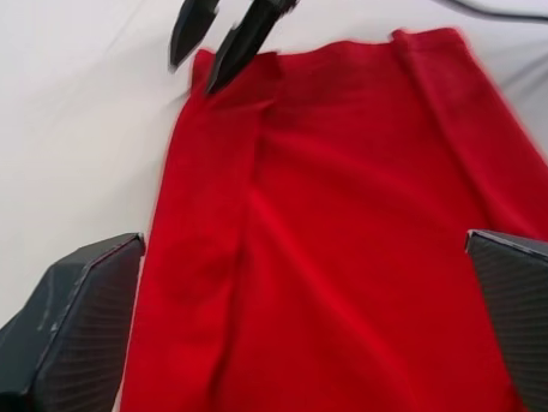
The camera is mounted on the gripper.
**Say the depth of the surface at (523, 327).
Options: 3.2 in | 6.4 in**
3.2 in

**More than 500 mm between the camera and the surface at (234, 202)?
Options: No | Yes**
No

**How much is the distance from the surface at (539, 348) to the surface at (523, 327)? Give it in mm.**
5 mm

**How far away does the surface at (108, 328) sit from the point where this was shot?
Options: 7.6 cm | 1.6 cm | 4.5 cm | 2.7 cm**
7.6 cm

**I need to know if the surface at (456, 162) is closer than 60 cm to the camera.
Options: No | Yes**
Yes

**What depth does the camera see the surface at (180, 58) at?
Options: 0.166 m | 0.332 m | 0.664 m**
0.332 m

